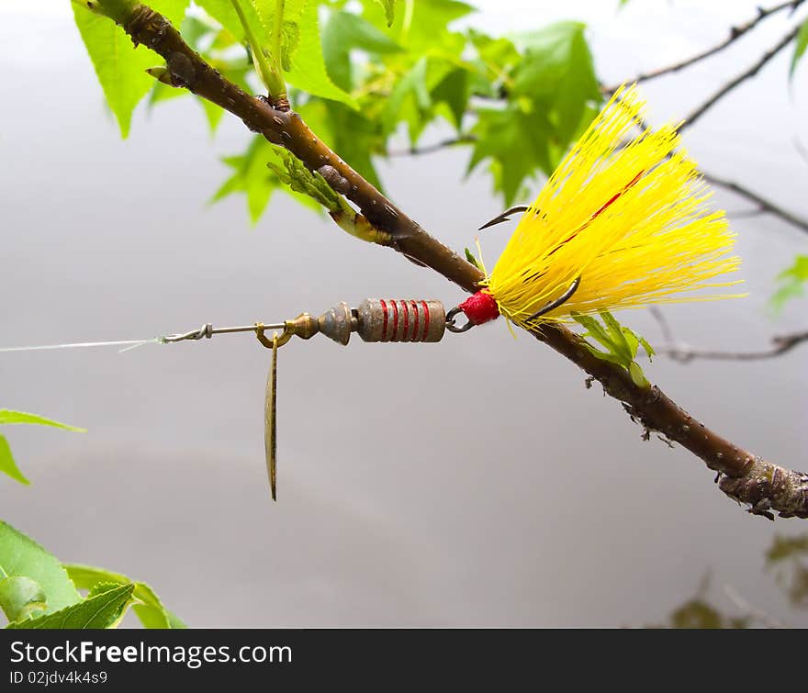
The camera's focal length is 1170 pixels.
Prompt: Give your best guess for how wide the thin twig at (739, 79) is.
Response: 0.2 centimeters

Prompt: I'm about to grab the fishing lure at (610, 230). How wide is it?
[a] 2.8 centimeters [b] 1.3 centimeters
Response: a

